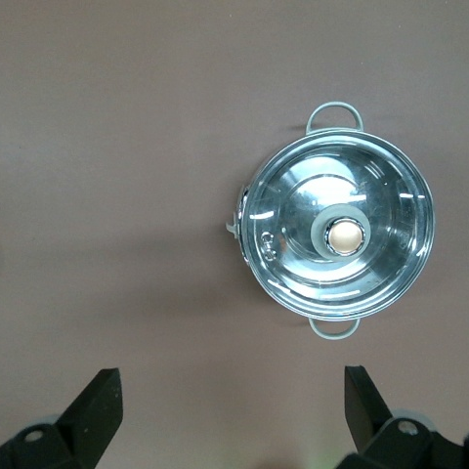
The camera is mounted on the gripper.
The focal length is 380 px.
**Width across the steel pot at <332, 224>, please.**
24.2 cm

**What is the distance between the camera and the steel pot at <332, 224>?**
42.7 cm

